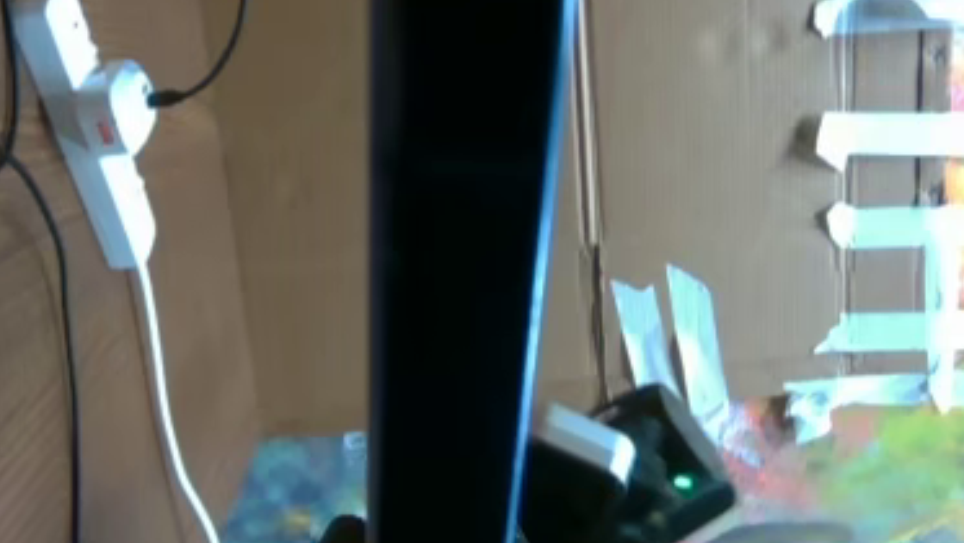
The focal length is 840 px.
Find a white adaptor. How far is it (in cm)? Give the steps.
Location: (102, 117)
Edges: (57, 140), (148, 103)
Apparent size = √((148 - 57)² + (140 - 103)²) = 98 px
Physical size ≈ 6.4 cm
Depth = focal length × physical size / apparent size = 840 × 6.4 / 98 = 54.9 cm
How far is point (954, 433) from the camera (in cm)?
107.1
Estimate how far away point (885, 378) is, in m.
1.057
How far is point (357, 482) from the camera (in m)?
1.107
